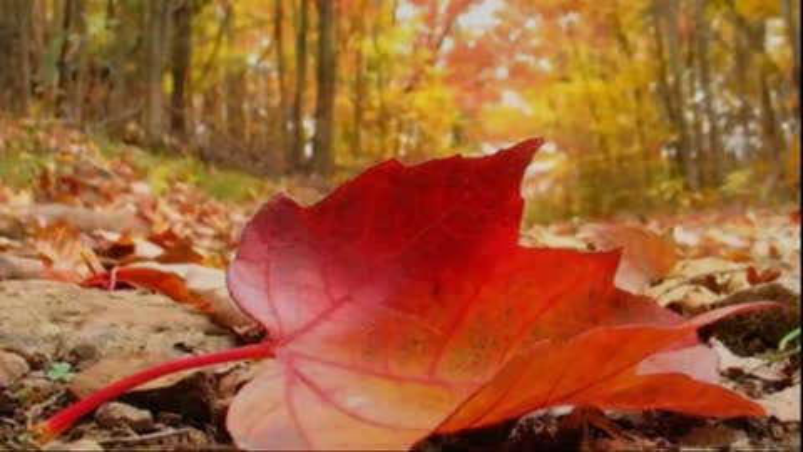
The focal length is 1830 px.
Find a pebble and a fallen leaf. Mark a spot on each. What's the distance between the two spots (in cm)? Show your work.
Pebble: pixel (124, 417), depth ~ 38.8 cm
Fallen leaf: pixel (181, 288), depth ~ 53.7 cm
Difference across the image ~ 2.3 cm
Depth difference = 53.7 - 38.8 = 14.9 cm
Distance = sqrt(difference across the image**2 + depth difference**2) = sqrt(2.3**2 + 14.9**2) = 15.1 cm
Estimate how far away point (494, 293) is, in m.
0.376
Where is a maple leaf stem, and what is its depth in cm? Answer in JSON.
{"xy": [143, 379], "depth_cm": 35.7}
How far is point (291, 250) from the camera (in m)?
0.377
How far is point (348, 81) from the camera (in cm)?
72.6
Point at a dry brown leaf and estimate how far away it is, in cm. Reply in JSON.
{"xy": [634, 253], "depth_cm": 58.6}
